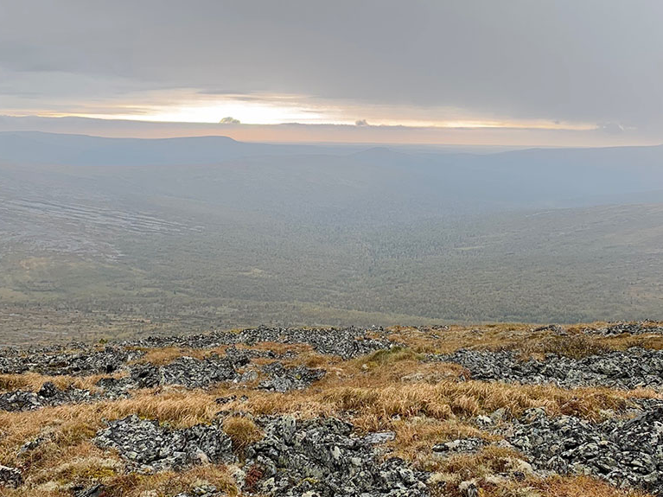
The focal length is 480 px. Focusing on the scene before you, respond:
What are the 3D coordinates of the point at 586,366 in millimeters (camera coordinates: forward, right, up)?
(26336, 14084, -6521)

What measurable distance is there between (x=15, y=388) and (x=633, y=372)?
3085 cm

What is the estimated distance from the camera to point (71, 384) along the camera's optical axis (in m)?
24.5

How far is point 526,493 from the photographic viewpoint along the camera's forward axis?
382 inches

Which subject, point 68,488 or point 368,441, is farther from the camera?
point 368,441

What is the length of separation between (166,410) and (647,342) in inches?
1243

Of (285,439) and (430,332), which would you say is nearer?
(285,439)

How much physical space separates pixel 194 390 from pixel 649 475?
19.3 metres

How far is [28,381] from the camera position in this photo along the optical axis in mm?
24761

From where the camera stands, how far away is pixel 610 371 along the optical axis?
80.3 ft

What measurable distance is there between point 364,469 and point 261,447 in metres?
2.90

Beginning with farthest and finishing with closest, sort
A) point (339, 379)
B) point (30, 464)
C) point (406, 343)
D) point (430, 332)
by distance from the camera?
point (430, 332), point (406, 343), point (339, 379), point (30, 464)

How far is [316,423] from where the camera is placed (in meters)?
14.8

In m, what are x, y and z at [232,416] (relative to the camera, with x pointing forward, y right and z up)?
(15.31, -3.15, -5.34)

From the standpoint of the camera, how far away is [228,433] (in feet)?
45.7

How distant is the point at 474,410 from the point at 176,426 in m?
9.72

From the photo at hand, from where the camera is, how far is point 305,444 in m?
13.0

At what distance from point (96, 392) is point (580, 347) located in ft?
95.5

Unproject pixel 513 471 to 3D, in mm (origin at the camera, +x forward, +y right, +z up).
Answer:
(10819, 4117, -5041)

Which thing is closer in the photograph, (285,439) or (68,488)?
(68,488)

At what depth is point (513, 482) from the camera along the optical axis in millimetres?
10251

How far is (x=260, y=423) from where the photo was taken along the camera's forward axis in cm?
1492

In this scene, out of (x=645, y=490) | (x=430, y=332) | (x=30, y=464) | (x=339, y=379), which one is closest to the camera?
(x=645, y=490)
